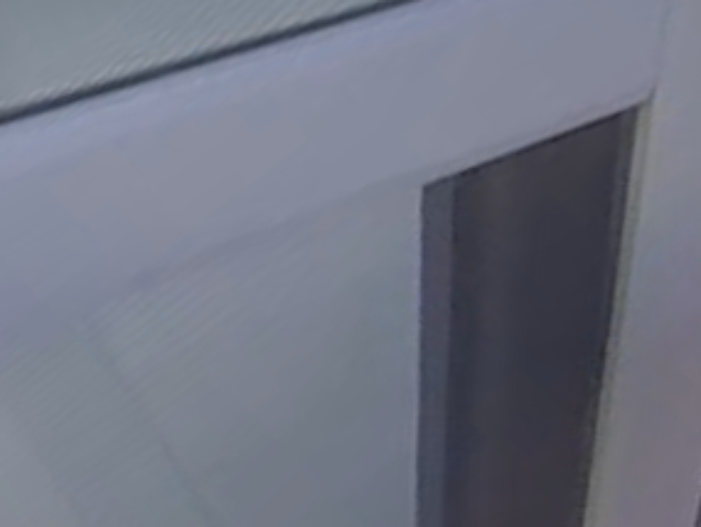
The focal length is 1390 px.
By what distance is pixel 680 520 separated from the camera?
0.942 m

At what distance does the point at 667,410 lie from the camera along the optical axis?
2.864 feet

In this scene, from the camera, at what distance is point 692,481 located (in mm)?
913

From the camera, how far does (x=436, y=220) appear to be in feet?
2.606

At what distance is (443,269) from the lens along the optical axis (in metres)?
0.816

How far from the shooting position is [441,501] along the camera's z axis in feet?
3.209

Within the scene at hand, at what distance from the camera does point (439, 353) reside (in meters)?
0.870

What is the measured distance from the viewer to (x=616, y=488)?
93.0 cm
